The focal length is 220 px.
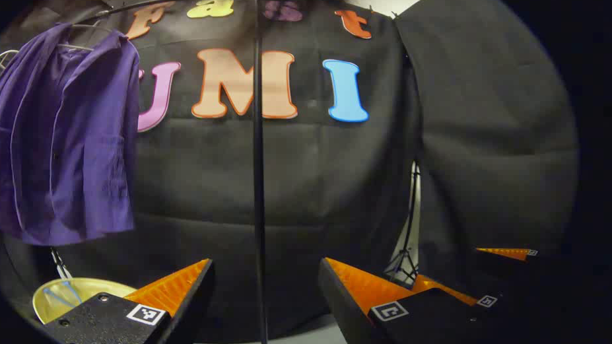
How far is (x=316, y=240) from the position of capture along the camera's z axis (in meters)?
0.66

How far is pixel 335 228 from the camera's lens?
67.2cm

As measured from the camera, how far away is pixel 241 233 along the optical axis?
58.6 cm

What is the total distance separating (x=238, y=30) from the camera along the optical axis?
61.1 centimetres

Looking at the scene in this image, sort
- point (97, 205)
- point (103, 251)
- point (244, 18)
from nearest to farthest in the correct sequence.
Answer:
point (97, 205)
point (103, 251)
point (244, 18)

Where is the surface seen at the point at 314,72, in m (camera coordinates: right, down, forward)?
(0.045, -0.395, 0.669)

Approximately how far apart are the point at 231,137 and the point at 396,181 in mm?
590

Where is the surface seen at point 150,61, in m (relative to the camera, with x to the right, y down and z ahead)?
(-0.562, -0.491, 0.534)

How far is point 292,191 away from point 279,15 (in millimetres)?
804

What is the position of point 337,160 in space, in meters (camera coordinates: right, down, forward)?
(0.104, -0.043, 0.680)

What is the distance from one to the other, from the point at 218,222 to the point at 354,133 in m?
0.55

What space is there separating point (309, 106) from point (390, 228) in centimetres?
57.4

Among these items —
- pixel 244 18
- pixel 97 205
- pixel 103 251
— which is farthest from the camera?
pixel 244 18

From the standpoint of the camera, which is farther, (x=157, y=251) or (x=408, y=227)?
(x=408, y=227)

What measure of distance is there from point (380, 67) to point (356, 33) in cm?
21.0

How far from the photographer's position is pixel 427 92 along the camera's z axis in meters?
0.67

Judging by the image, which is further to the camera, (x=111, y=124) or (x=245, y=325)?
(x=245, y=325)

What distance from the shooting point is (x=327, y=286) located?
0.12m

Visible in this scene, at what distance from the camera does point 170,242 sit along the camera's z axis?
1.760 feet

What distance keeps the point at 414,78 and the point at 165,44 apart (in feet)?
3.32

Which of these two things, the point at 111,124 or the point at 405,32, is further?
the point at 405,32

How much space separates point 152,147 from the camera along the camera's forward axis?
0.53 meters

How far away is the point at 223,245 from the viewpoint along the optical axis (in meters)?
0.57
